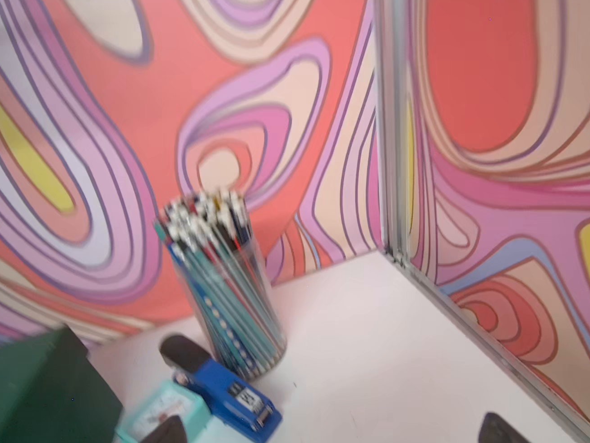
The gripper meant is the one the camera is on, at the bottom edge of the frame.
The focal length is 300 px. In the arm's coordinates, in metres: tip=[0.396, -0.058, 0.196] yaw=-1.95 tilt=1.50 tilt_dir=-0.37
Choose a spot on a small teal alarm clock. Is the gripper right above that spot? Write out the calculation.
Small teal alarm clock: at (173, 401)
Going straight down, the gripper lands: below the image
Offset right in the image ≈ -0.176 m
Offset up in the image ≈ 0.128 m
Image right, in the arm's axes = (cos(yaw), sin(yaw)) = (cos(-1.95), sin(-1.95)) = (-0.370, -0.929)
Image up, in the arm's axes = (-sin(yaw), cos(yaw)) = (0.929, -0.370)
Move = offset right · image right + offset up · image up = -0.176 · (-0.370, -0.929) + 0.128 · (0.929, -0.370) = (0.184, 0.116) m
Goal = tip + move = (0.396, -0.058) + (0.184, 0.116) = (0.580, 0.058) m
Length of the move = √(0.184² + 0.116²) = 0.218 m
Lined up (within 0.02 m)? 0.218 ≥ 0.02, so no
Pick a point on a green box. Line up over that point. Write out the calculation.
Green box: at (17, 410)
Going straight down, the gripper lands: below the image
Offset right in the image ≈ -0.231 m
Offset up in the image ≈ 0.072 m
Image right, in the arm's axes = (cos(yaw), sin(yaw)) = (cos(-1.95), sin(-1.95)) = (-0.370, -0.929)
Image up, in the arm's axes = (-sin(yaw), cos(yaw)) = (0.929, -0.370)
Move = offset right · image right + offset up · image up = -0.231 · (-0.370, -0.929) + 0.072 · (0.929, -0.370) = (0.152, 0.188) m
Goal = tip + move = (0.396, -0.058) + (0.152, 0.188) = (0.548, 0.130) m
Length of the move = √(0.152² + 0.188²) = 0.242 m
Lined up before moving (within 0.02 m)? 0.242 ≥ 0.02, so no
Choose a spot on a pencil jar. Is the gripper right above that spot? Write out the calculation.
Pencil jar: at (203, 224)
Going straight down, the gripper lands: below the image
Offset right in the image ≈ -0.116 m
Offset up in the image ≈ 0.179 m
Image right, in the arm's axes = (cos(yaw), sin(yaw)) = (cos(-1.95), sin(-1.95)) = (-0.370, -0.929)
Image up, in the arm's axes = (-sin(yaw), cos(yaw)) = (0.929, -0.370)
Move = offset right · image right + offset up · image up = -0.116 · (-0.370, -0.929) + 0.179 · (0.929, -0.370) = (0.209, 0.042) m
Goal = tip + move = (0.396, -0.058) + (0.209, 0.042) = (0.605, -0.016) m
Length of the move = √(0.209² + 0.042²) = 0.213 m
Lined up (within 0.02 m)? 0.213 ≥ 0.02, so no
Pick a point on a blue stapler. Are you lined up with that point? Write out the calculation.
Blue stapler: at (237, 403)
Going straight down, the gripper lands: below the image
Offset right in the image ≈ -0.110 m
Offset up in the image ≈ 0.119 m
Image right, in the arm's axes = (cos(yaw), sin(yaw)) = (cos(-1.95), sin(-1.95)) = (-0.370, -0.929)
Image up, in the arm's axes = (-sin(yaw), cos(yaw)) = (0.929, -0.370)
Move = offset right · image right + offset up · image up = -0.110 · (-0.370, -0.929) + 0.119 · (0.929, -0.370) = (0.151, 0.058) m
Goal = tip + move = (0.396, -0.058) + (0.151, 0.058) = (0.547, 0.000) m
Length of the move = √(0.151² + 0.058²) = 0.162 m
Lined up (within 0.02 m)? 0.162 ≥ 0.02, so no
